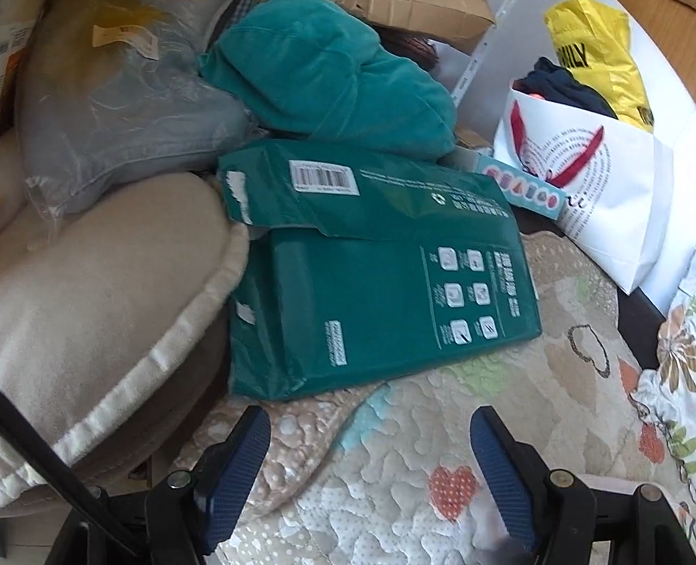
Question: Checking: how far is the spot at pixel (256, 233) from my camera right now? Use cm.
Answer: ~22.6 cm

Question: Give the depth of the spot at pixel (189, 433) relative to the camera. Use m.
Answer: ~0.194 m

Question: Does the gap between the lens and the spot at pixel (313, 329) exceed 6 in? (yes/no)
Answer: Yes

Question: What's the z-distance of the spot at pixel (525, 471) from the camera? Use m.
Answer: ~0.067 m

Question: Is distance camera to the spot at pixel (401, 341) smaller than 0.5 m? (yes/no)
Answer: Yes

